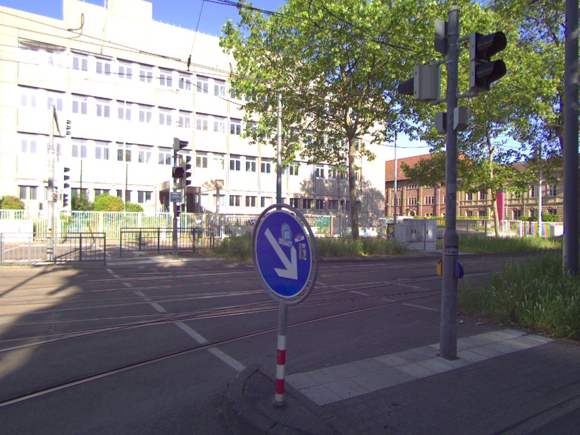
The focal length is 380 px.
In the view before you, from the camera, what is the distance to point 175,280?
9218mm

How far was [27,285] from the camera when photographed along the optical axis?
8.17 meters

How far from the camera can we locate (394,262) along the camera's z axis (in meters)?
14.3

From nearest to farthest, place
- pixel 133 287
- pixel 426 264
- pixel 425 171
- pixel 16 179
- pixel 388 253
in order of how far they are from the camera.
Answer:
pixel 133 287, pixel 426 264, pixel 388 253, pixel 425 171, pixel 16 179

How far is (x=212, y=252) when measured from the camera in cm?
1463

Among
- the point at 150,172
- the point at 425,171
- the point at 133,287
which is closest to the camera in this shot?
the point at 133,287

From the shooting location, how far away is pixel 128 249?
16226 mm

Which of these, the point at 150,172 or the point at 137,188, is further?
the point at 137,188

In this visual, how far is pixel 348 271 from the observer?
11849 mm

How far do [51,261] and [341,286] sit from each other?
868 centimetres

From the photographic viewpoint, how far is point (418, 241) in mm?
19702

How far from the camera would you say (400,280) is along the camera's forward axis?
10055 mm

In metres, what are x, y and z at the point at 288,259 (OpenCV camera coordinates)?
(-0.01, 0.27, 2.53)

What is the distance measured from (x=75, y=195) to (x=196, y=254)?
2893cm

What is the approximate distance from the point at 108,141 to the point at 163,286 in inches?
1547

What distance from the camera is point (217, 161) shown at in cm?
4944

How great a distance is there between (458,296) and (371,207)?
58.2m

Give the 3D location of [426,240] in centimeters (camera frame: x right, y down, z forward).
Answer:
(699, 115, 2002)

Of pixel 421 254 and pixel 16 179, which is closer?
pixel 421 254

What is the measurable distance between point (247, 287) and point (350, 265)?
5.60 m

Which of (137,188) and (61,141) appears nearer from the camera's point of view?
(61,141)

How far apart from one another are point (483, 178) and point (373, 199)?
1524 inches

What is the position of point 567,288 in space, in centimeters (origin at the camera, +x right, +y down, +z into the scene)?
(405, 101, 582)
